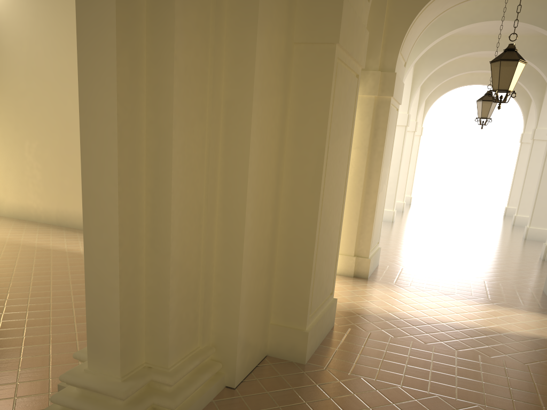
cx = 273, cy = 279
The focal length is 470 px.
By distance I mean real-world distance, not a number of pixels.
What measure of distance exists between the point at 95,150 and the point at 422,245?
11878mm

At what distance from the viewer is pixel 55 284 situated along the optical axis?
7.84 m

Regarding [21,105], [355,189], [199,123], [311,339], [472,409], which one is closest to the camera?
[199,123]

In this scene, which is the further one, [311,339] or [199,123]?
[311,339]

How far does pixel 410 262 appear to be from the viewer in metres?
11.5

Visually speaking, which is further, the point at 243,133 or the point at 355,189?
the point at 355,189

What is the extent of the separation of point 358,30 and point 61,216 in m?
9.67

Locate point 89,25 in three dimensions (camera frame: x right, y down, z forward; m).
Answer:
(-1.32, -1.82, 3.35)

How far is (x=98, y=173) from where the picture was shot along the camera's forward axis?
3622 mm

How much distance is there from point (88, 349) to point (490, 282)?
895 centimetres

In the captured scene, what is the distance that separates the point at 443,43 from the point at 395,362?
14464mm

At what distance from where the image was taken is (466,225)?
62.5 ft

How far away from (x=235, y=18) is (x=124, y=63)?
1.22 m

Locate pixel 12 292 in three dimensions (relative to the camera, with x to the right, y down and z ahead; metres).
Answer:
(-4.08, 0.20, 7.30)

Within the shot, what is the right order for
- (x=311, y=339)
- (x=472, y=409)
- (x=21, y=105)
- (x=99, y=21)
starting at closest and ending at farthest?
(x=99, y=21) → (x=472, y=409) → (x=311, y=339) → (x=21, y=105)

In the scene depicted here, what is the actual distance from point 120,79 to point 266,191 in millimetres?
1877

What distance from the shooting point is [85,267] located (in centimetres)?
389

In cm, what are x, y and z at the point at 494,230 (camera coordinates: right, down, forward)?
(861, -192, 1823)

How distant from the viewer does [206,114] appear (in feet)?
13.6

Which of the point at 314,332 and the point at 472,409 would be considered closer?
the point at 472,409

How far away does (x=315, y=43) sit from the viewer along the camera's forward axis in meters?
4.83

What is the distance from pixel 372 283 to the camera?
947cm

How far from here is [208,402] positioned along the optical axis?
184 inches
